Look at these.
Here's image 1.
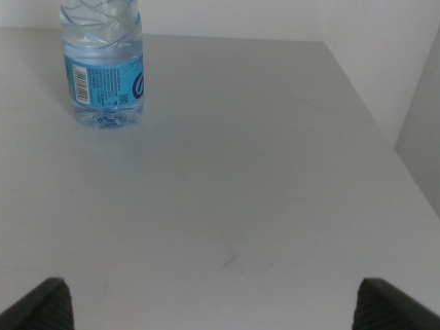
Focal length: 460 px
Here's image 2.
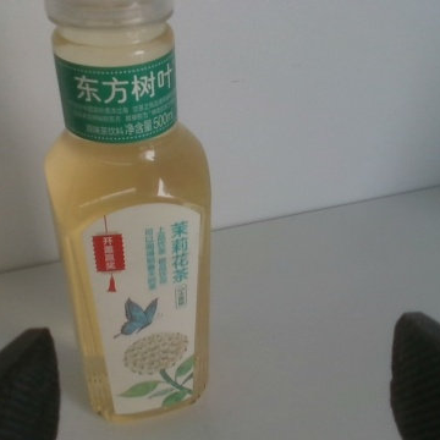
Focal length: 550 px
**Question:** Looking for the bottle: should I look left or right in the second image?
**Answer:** left

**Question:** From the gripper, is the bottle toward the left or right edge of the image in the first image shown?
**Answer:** left

